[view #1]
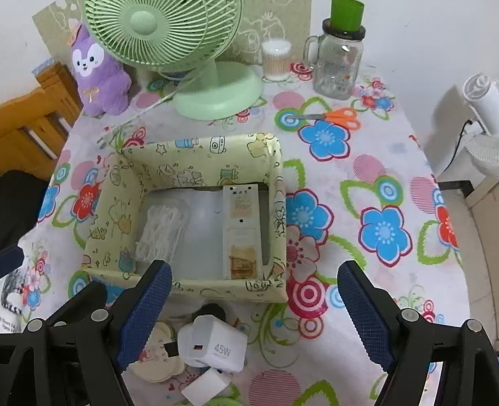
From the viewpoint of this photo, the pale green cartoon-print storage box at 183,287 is 18.9 cm away.
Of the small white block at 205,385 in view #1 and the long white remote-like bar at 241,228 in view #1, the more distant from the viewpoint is the long white remote-like bar.
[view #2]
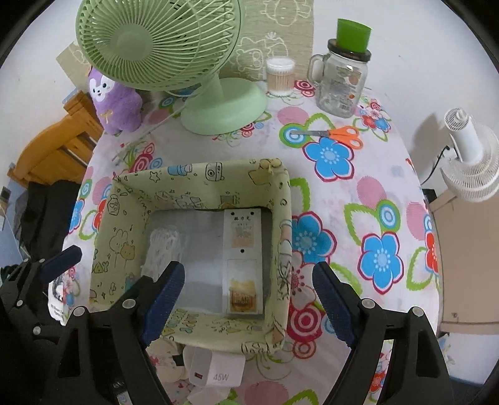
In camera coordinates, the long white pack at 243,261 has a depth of 20.4 cm.
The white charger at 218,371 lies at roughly 14.4 cm from the camera.
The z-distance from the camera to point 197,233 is 24.5 cm.
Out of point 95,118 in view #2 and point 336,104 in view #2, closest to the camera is point 336,104 in view #2.
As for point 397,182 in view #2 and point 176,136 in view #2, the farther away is point 176,136 in view #2.
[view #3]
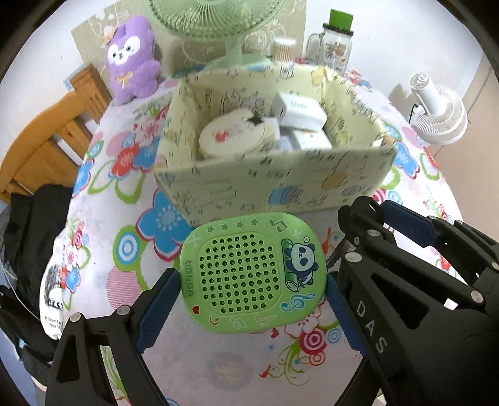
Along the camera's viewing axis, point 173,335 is 15.9 cm out.
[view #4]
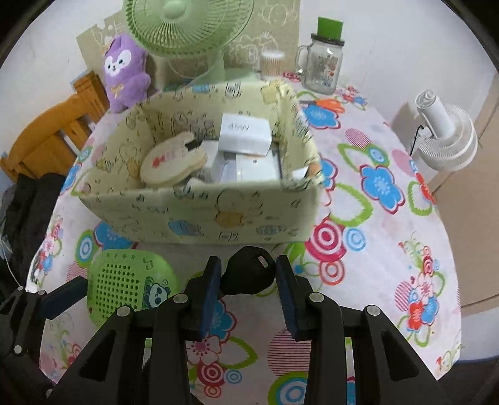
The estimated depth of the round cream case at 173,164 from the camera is 18.8 cm.
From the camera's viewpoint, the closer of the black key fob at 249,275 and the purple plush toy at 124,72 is the black key fob.
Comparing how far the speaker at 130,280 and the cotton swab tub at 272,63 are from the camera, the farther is the cotton swab tub.
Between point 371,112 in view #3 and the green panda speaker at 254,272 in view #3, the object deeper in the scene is point 371,112 in view #3.
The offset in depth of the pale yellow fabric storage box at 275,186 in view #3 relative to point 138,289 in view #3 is -3.5 cm.
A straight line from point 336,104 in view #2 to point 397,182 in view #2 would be 16.9 cm long.
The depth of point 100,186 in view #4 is 13.8 cm.
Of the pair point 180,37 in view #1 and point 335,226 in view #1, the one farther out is point 335,226 in view #1.
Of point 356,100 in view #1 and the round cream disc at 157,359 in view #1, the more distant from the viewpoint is point 356,100 in view #1.
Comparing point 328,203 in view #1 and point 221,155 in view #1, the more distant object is point 328,203 in view #1.
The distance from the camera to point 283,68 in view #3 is 17.6 cm.
